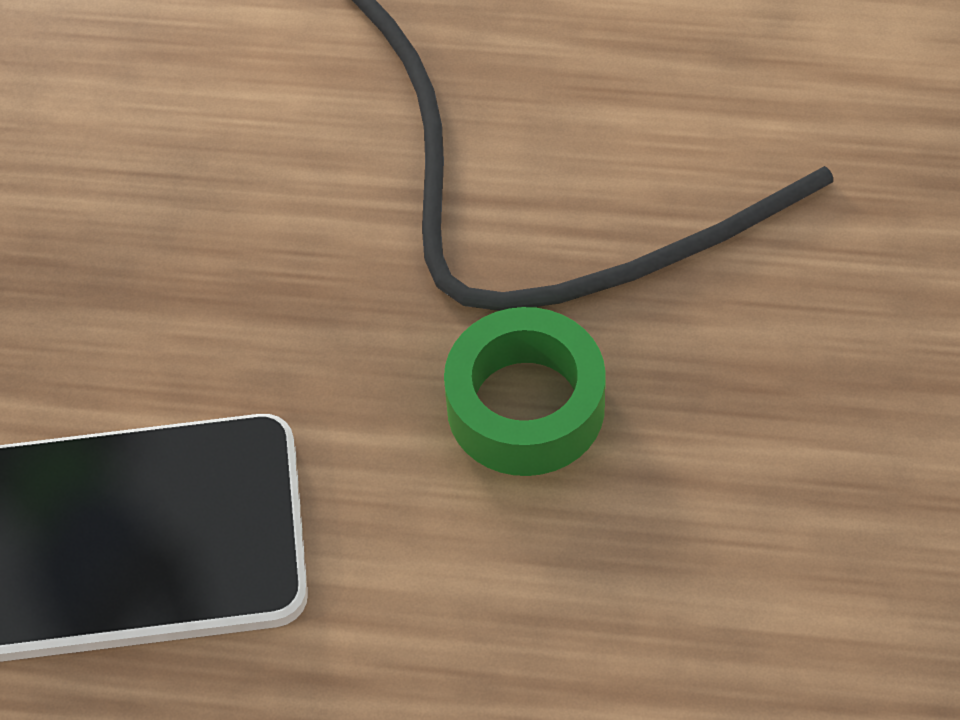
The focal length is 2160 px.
The point at x=600, y=489 lies at roughly 65.2 cm from the camera.
Seen from the camera, the point at x=286, y=600 lies at a depth of 62.8 cm.
The camera is separated from the point at x=75, y=636 by 62.4 cm.
The z-distance from the camera to the point at x=227, y=492 is 64.7 cm.
The range from the camera to the point at x=109, y=513 is 64.5 cm.
The distance separating the point at x=286, y=600 and the point at x=600, y=489 is roughly 10.1 cm.
A straight line from the point at x=109, y=513 to the point at x=707, y=225 would be 21.3 cm long.
The point at x=707, y=225 lies at roughly 70.2 cm from the camera.
